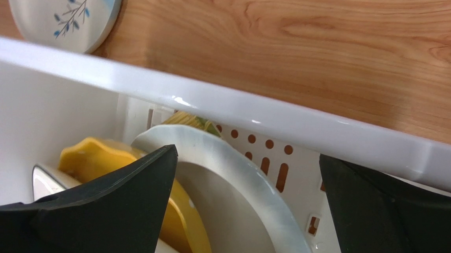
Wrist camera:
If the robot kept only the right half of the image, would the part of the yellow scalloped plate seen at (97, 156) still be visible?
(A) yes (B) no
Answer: B
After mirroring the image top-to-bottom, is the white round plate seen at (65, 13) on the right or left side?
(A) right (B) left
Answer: B
